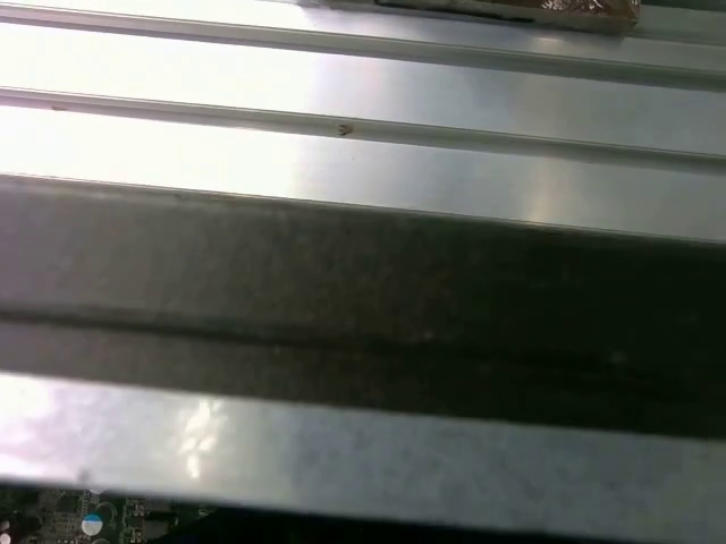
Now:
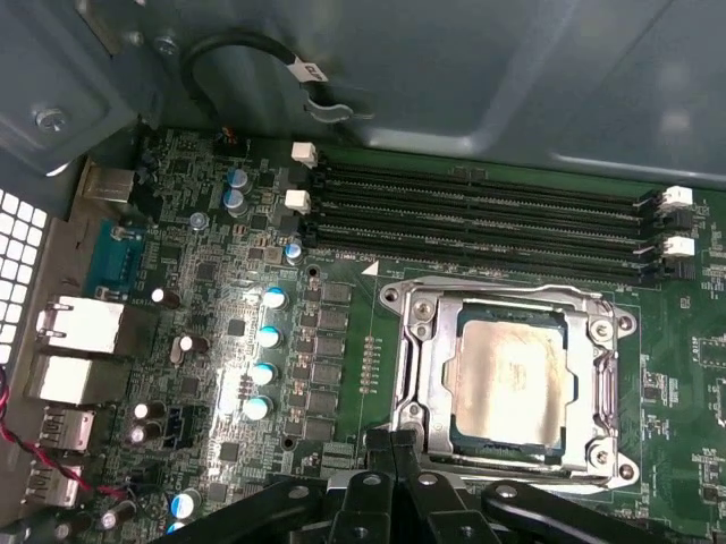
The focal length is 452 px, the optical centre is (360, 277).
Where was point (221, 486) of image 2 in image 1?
out of view
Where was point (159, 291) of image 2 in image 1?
out of view
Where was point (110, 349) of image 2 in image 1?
out of view
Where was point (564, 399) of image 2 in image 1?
out of view
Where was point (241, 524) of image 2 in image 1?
on the gripper
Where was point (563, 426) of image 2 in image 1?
out of view
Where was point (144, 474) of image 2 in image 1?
out of view
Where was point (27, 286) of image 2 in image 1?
out of view
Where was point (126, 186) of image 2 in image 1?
out of view
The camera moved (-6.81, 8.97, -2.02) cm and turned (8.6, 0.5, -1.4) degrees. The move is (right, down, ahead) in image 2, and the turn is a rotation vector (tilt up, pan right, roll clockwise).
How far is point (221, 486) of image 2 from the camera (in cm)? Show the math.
In image 1: out of view, so can't triangulate
Depth by eye ≈ 16.3 cm
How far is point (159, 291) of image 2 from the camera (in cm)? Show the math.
In image 1: out of view, so can't triangulate
Depth by eye ≈ 16.6 cm
